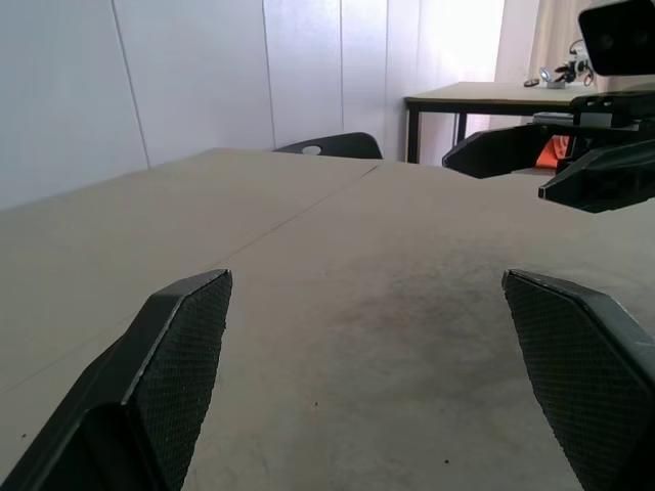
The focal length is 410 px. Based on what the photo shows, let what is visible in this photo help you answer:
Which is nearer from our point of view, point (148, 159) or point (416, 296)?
point (416, 296)

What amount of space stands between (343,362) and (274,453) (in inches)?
2.63

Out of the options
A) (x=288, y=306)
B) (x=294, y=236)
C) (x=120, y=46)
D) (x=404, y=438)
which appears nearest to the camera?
(x=404, y=438)

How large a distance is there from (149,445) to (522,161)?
24.5 centimetres

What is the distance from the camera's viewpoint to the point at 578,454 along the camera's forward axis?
7.2 cm

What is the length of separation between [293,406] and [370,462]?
0.161ft

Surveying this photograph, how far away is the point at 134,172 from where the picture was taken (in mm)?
730

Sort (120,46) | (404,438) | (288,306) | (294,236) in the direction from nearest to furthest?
(404,438) < (288,306) < (294,236) < (120,46)

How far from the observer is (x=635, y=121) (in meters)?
0.200

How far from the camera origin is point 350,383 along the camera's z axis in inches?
8.50

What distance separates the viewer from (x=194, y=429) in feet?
0.259

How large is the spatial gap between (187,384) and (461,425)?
15.2 cm

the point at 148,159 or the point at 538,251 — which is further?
the point at 148,159

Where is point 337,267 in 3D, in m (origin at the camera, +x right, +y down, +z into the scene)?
(0.007, 0.018, 0.344)

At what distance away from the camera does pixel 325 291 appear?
30.8 centimetres

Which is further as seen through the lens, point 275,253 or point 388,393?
point 275,253

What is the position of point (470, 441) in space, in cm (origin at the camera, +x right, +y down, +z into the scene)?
(6.3, 8.7, 17.9)

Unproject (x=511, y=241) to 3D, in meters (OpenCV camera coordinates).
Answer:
(0.168, -0.003, 0.372)

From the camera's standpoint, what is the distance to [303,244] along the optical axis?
0.393m

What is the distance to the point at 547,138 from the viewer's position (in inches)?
8.98

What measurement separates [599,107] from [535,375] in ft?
0.579

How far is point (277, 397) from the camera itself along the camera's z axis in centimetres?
20.9

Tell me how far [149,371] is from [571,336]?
7.4 centimetres
